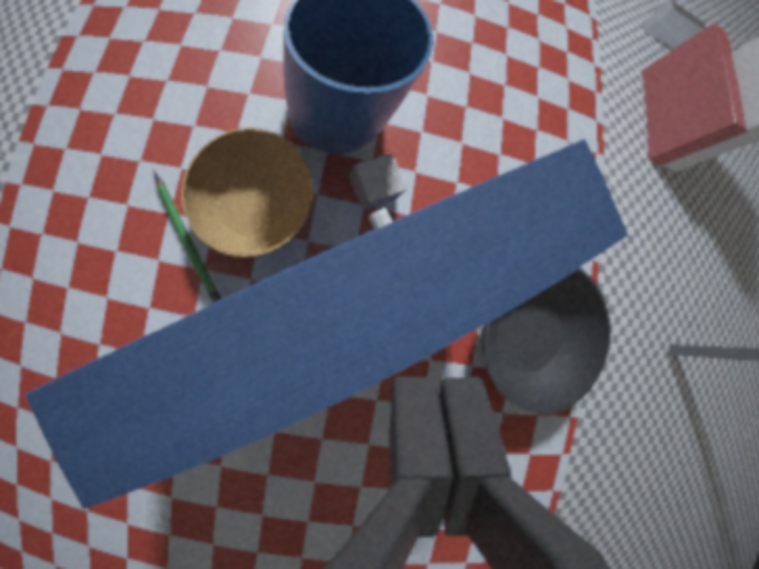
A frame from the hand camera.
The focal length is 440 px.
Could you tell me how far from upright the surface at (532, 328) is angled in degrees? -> 90 degrees
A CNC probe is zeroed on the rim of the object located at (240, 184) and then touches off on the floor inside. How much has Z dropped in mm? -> 35 mm
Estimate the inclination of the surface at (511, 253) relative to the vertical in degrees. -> 90 degrees
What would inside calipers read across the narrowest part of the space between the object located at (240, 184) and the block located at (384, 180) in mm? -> 33 mm
